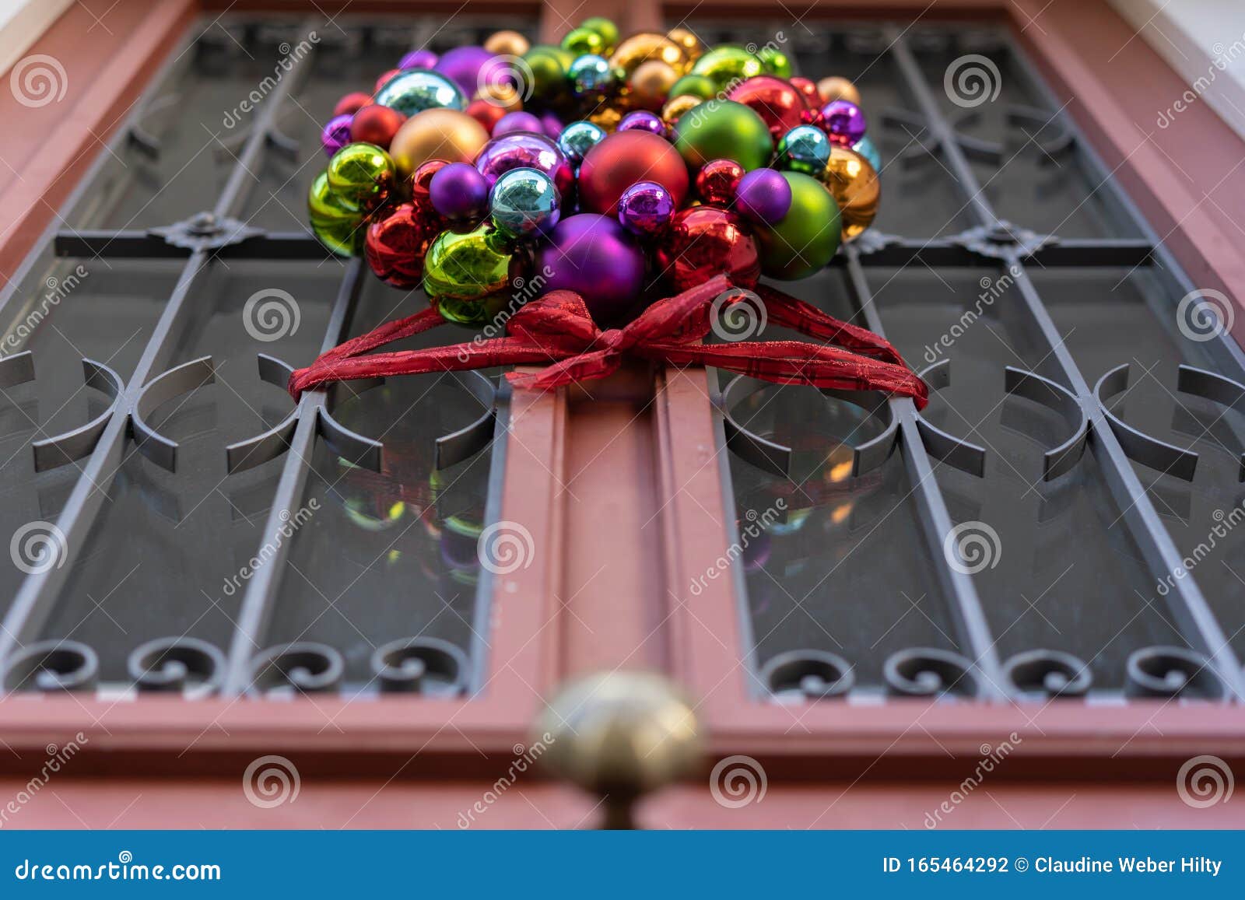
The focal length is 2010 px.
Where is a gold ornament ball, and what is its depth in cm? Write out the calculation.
Location: (436, 140)
Edges: (390, 151), (483, 128)
Size in the image = √((483 − 390)² + (151 − 128)²) = 96 px
Real size ≈ 6.4 cm
Distance from the camera = focal length × real size ÷ size in the image = 2010 × 6.4 ÷ 96 = 134.0 cm
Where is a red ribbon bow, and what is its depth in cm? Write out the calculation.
Location: (647, 340)
Edges: (294, 375), (887, 345)
Size in the image = √((887 − 294)² + (375 − 345)²) = 594 px
Real size ≈ 37.8 cm
Distance from the camera = focal length × real size ÷ size in the image = 2010 × 37.8 ÷ 594 = 127.9 cm
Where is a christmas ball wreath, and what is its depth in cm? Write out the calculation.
Location: (599, 205)
Edges: (310, 190), (868, 221)
Size in the image = √((868 − 310)² + (221 − 190)²) = 559 px
Real size ≈ 36.4 cm
Distance from the camera = focal length × real size ÷ size in the image = 2010 × 36.4 ÷ 559 = 130.9 cm
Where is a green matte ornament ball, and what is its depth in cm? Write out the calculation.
Location: (801, 232)
Edges: (782, 279), (821, 183)
Size in the image = √((821 − 782)² + (279 − 183)²) = 104 px
Real size ≈ 6.7 cm
Distance from the camera = focal length × real size ÷ size in the image = 2010 × 6.7 ÷ 104 = 129.5 cm
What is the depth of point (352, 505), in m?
1.225
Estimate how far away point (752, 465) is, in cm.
125.6
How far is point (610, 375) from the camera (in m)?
1.297
